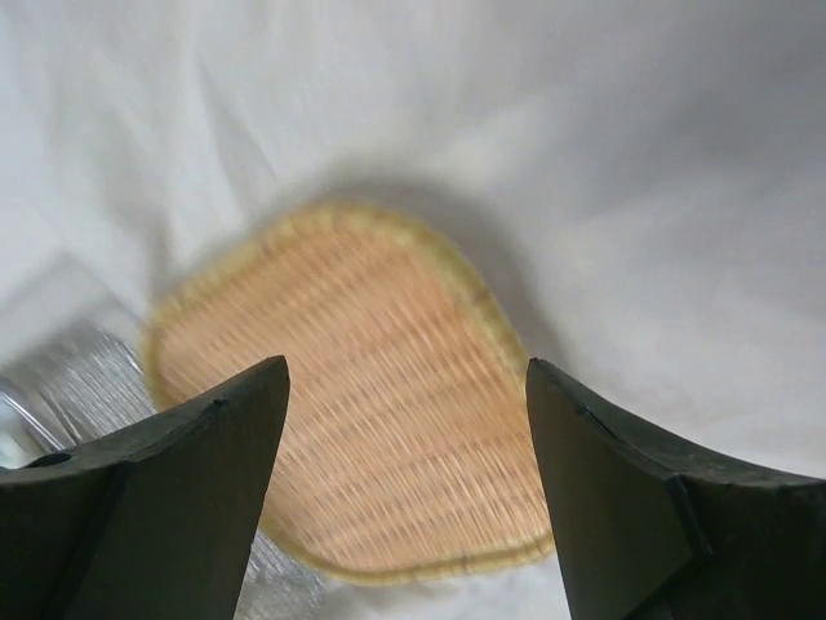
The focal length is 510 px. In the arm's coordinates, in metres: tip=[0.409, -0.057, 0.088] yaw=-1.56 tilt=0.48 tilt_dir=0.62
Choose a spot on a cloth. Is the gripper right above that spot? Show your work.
Cloth: at (617, 155)
Going straight down, the gripper lands at: (452, 291)
Gap right in the picture: about 0.053 m
Gap up in the picture: about 0.051 m
Picture right, in the arm's axes = (cos(yaw), sin(yaw)) = (cos(-1.56), sin(-1.56)) = (0.011, -1.000)
Picture up, in the arm's axes = (-sin(yaw), cos(yaw)) = (1.000, 0.011)
Move = gap right * picture right + gap up * picture up = 0.053 * (0.011, -1.000) + 0.051 * (1.000, 0.011) = (0.052, -0.052) m
Target = tip + move = (0.409, -0.057) + (0.052, -0.052) = (0.461, -0.109) m
Length of the move = sqrt(0.052^2 + (-0.052)^2) = 0.074 m
Lined up (within 0.02 m)? 0.074 >= 0.02, so no
